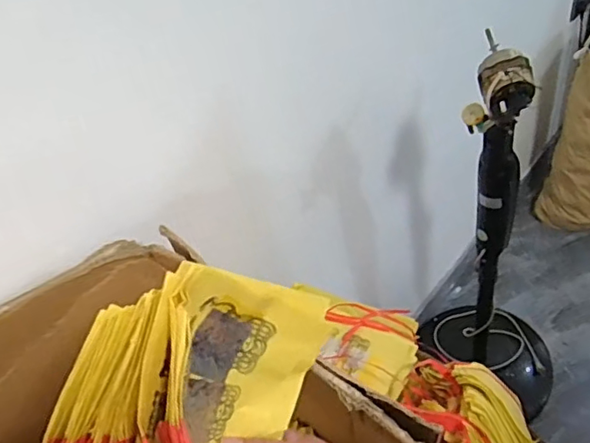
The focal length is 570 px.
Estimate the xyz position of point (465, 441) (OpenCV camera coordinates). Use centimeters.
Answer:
(18.8, 24.4, 60.1)

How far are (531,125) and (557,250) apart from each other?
1.401 ft

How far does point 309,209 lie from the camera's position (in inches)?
40.43

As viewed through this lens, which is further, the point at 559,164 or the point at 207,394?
the point at 559,164

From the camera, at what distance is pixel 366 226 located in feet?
3.92

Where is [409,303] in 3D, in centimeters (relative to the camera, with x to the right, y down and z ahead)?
(31.1, 22.3, 150.5)

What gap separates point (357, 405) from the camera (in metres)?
0.50

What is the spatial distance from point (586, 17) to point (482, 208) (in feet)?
3.46

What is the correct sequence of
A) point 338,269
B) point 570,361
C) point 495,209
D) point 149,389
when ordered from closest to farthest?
point 149,389, point 495,209, point 338,269, point 570,361

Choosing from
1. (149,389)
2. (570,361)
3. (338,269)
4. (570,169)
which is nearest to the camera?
(149,389)

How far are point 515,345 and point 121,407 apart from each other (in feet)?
4.46

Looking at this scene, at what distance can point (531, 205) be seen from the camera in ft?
6.28

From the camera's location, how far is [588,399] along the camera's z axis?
1326mm

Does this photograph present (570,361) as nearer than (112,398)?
No

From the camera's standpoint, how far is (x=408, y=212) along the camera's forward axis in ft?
4.49

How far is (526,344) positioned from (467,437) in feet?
3.21

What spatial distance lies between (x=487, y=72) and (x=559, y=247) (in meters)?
1.18

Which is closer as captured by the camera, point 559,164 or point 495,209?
point 495,209

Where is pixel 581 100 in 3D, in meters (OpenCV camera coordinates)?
(0.802, -0.341, 1.504)

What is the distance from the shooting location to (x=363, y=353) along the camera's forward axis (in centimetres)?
73.6

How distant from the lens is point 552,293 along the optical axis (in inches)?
65.68

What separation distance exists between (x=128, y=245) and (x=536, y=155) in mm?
1630

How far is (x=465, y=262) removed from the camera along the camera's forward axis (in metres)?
1.59
